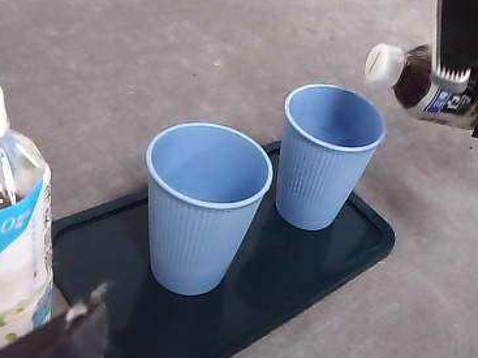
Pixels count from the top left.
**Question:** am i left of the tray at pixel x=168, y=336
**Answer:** No.

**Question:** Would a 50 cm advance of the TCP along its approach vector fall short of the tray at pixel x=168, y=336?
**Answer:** No.

